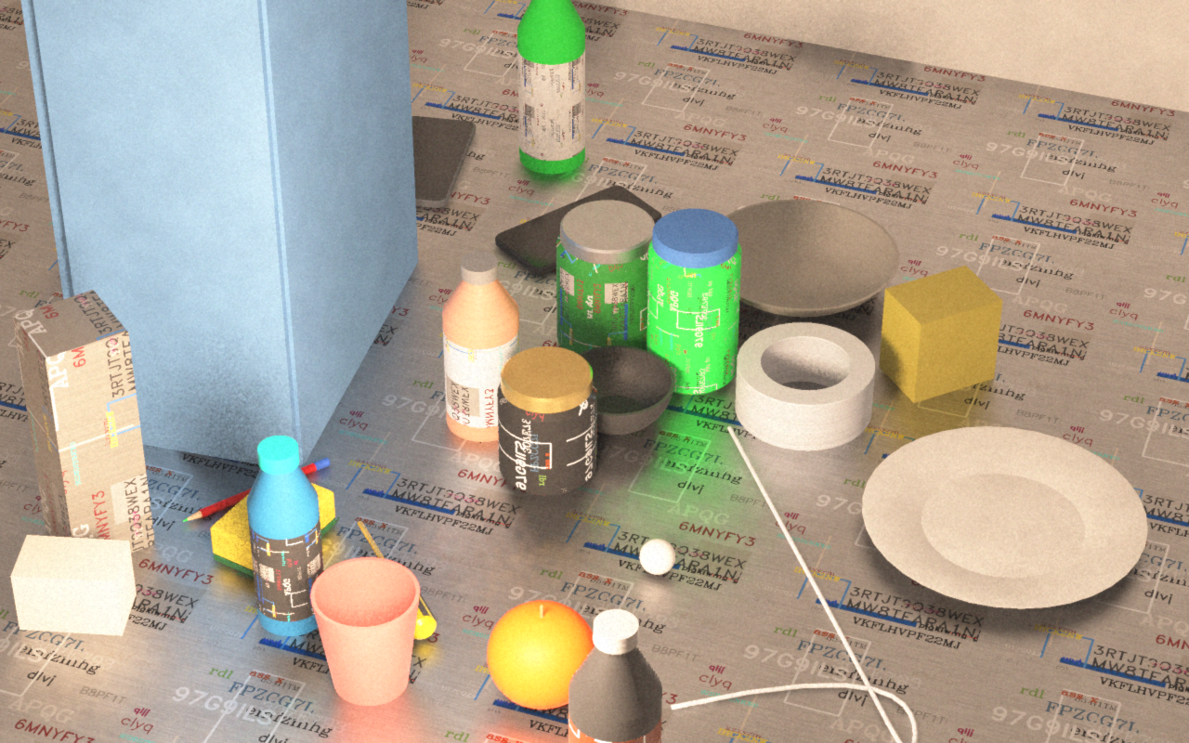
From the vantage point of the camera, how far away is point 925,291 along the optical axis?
7.503ft

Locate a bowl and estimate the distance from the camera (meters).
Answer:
(629, 387), 2.299 meters

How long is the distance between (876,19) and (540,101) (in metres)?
0.407

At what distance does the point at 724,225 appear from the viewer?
2.251 meters

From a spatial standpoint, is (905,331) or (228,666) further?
(905,331)

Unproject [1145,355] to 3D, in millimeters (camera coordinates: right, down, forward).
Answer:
(480, -14, 2353)

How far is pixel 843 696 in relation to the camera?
2.011m

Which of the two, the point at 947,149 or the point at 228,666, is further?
the point at 947,149

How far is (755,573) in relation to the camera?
212.1 cm

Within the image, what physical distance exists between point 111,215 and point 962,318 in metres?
0.708

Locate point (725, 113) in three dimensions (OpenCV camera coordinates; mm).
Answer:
(130, -255, 2674)

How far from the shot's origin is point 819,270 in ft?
8.033

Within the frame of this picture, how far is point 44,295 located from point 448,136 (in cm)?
43.6

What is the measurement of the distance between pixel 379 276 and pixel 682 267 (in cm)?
28.9

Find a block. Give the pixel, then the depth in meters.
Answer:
(940, 333), 2.265 meters

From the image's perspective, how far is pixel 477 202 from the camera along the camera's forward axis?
254.6 cm

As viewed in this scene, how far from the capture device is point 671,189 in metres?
2.563

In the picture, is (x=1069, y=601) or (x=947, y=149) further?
(x=947, y=149)

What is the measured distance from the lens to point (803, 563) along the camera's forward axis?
2126mm
